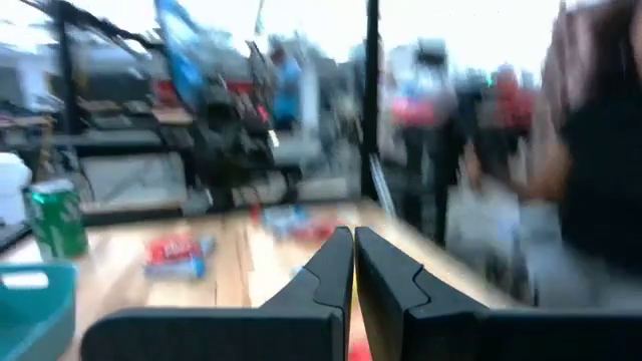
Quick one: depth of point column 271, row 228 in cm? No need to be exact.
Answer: 68 cm
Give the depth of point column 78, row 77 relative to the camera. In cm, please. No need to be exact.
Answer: 98 cm
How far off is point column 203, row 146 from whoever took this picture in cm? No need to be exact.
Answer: 55 cm
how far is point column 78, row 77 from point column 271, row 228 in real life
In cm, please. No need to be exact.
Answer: 82 cm
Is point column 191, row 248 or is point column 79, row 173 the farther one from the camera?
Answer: point column 79, row 173
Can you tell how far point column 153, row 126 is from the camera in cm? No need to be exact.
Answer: 112 cm
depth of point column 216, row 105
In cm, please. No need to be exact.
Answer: 59 cm
